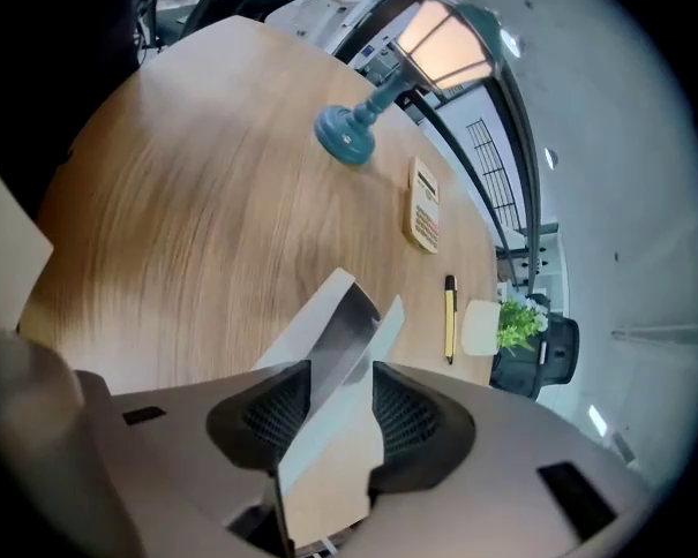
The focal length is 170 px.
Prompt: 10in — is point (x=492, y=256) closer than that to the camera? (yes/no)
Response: No.

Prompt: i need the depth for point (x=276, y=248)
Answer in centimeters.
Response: 12.7cm.

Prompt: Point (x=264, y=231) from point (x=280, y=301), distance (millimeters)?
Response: 55mm.

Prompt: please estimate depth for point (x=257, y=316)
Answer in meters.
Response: 0.116m.

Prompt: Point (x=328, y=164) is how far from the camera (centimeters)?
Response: 16.0cm.

